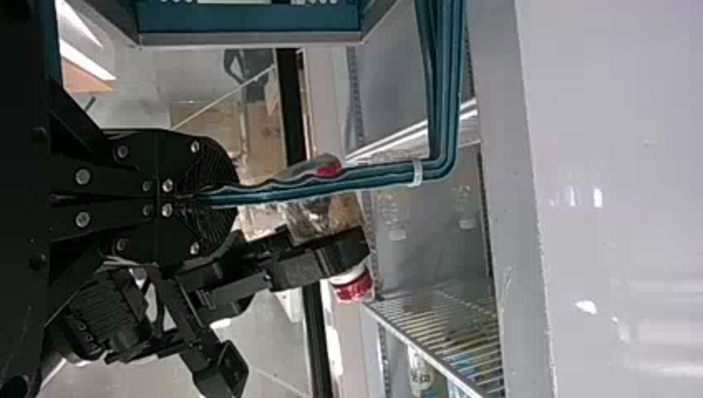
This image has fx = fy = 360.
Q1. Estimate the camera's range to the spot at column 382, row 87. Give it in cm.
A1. I'd estimate 59.3 cm.

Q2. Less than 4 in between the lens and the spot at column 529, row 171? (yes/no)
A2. No.

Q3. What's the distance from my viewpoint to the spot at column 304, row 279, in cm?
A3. Looks like 28.7 cm.

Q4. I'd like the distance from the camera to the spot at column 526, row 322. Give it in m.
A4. Approximately 0.222 m.

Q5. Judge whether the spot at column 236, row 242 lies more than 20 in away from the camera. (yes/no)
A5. No.

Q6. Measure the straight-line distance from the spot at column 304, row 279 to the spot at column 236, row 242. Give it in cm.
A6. Straight line: 8.8 cm.

